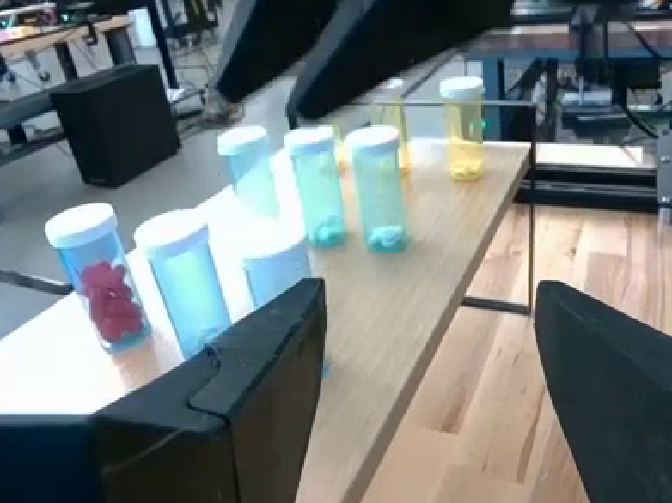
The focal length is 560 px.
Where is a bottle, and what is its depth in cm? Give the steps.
Position in the image: (83, 237)
Endpoints: (72, 208), (138, 340)
Span in pixels = sqrt((138 - 72)**2 + (340 - 208)**2) = 148 px
Real span ~ 6.3 cm
Distance from the camera = focal length * real span / span in pixels = 560 * 6.3 / 148 = 23.8 cm
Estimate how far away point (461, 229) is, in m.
0.303
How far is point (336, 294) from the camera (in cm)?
26.1
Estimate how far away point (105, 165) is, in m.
3.019
